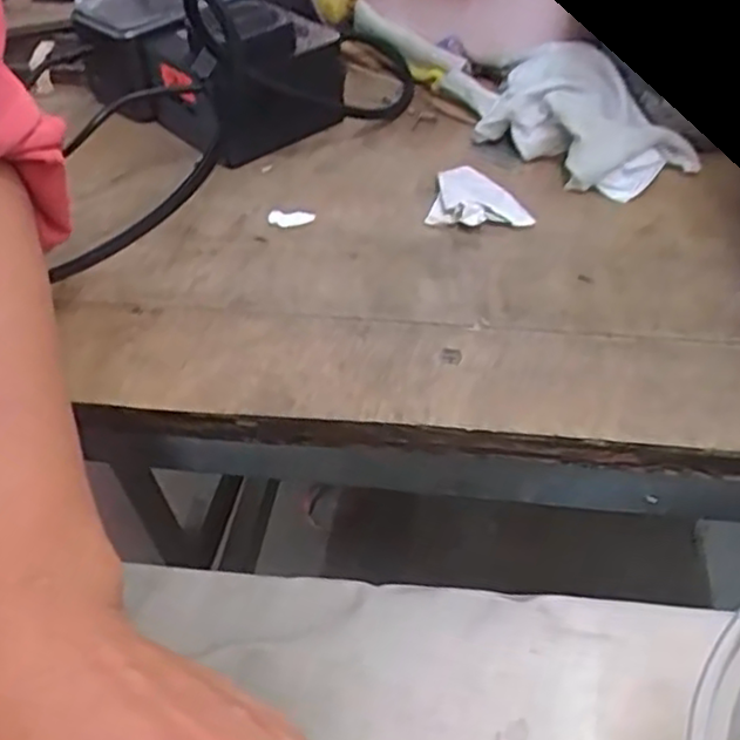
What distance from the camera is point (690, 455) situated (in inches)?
10.33

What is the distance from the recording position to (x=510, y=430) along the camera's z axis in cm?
26.9

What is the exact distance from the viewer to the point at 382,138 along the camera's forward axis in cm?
41.0

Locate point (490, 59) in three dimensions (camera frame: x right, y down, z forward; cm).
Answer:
(6.3, -16.3, 42.5)

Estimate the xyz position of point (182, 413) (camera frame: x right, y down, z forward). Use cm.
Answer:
(-6.6, 1.5, 28.5)

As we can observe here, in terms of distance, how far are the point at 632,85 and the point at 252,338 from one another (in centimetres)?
21.7

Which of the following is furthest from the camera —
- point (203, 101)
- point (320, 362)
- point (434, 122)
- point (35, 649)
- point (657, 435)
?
point (434, 122)

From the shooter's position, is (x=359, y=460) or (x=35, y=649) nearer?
(x=35, y=649)

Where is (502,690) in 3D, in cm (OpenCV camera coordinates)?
(3.8, 9.1, 23.3)

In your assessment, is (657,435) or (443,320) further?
(443,320)

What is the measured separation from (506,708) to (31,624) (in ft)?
0.42

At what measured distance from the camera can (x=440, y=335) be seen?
303 mm

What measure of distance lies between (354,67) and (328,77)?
8.8 centimetres

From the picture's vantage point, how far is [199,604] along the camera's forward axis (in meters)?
0.26

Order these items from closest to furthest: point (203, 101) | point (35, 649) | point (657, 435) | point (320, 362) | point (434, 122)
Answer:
1. point (35, 649)
2. point (657, 435)
3. point (320, 362)
4. point (203, 101)
5. point (434, 122)

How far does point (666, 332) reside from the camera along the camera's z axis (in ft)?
0.98

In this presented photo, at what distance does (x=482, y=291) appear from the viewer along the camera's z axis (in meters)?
0.31

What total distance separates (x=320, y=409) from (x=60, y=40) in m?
0.31

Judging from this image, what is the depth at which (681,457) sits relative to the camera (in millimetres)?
264

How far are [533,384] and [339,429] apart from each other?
69 millimetres

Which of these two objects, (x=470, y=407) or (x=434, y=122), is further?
(x=434, y=122)

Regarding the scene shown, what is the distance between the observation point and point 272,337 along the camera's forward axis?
0.30 m

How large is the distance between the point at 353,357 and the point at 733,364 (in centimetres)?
13.3
